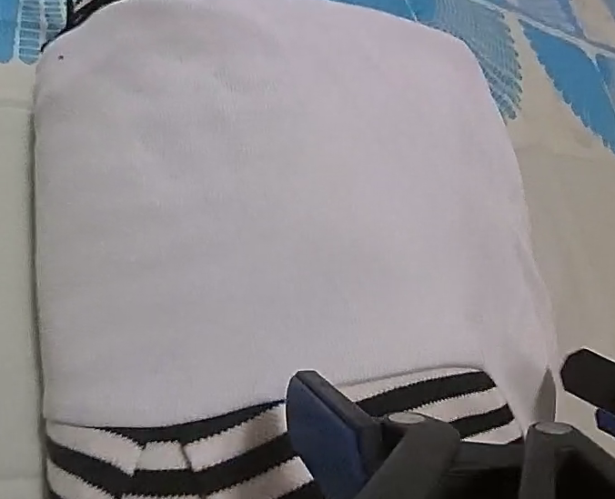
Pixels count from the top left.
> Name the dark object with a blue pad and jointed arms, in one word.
Gripper
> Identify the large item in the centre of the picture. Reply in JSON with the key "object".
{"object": "folded garment"}
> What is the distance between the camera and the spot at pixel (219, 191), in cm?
The camera is 21.5 cm from the spot at pixel (219, 191).
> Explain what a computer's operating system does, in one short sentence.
It manages the computer's hardware and lets other programs run.
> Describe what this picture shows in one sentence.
A folded white piece of clothing with black-and-white stripes lies on a pale surface with a blue pattern, with a dark gripper reaching in at the lower right.
